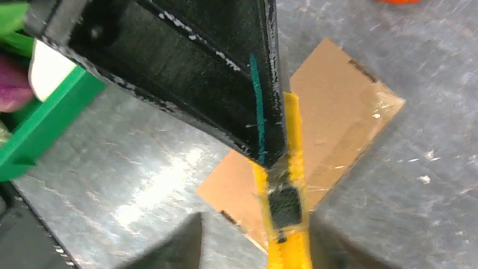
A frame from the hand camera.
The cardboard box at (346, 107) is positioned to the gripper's right.
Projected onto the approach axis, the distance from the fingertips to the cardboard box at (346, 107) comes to 5.7 in.
